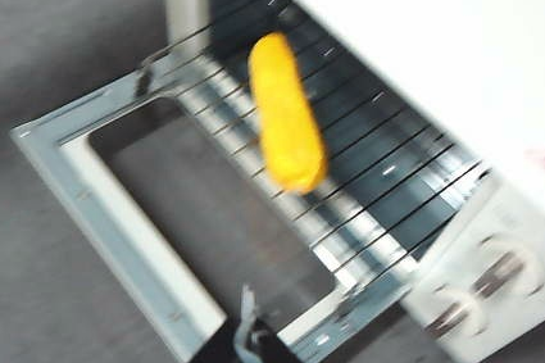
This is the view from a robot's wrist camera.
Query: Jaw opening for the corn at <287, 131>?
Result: 3.8 cm
